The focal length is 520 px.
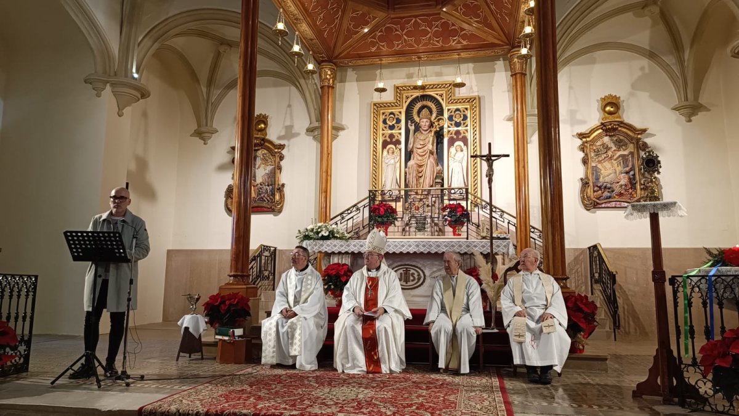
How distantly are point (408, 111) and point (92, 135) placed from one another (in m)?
6.26

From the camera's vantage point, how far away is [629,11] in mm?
10180

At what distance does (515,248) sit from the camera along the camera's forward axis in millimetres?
10070

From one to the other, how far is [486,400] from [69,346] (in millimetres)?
6078

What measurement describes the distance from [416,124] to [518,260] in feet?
19.5

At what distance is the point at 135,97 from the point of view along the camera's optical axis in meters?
9.60

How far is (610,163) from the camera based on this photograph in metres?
10.6

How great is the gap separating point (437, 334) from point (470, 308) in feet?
1.56

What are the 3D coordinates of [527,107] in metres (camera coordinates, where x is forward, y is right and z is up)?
(10.77, 3.29, 2.09)

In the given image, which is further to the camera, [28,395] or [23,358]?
[23,358]

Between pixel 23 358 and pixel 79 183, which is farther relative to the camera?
pixel 79 183

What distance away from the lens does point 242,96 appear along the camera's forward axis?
7141 mm

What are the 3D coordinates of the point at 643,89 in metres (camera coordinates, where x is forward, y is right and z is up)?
(10.73, 5.68, 2.47)

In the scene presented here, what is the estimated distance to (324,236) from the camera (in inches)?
328

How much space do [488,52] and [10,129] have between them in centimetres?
940

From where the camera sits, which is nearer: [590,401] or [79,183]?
[590,401]

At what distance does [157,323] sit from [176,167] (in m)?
3.65

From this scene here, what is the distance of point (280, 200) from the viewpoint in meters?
11.8

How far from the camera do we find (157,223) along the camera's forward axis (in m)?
11.8

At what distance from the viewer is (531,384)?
16.0 ft

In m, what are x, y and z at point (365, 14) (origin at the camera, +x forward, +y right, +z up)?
(10.09, -0.08, 3.78)

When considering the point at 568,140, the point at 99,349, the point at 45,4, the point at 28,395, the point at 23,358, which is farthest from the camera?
the point at 568,140

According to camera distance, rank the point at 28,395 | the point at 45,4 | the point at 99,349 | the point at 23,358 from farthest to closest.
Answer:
the point at 45,4, the point at 99,349, the point at 23,358, the point at 28,395
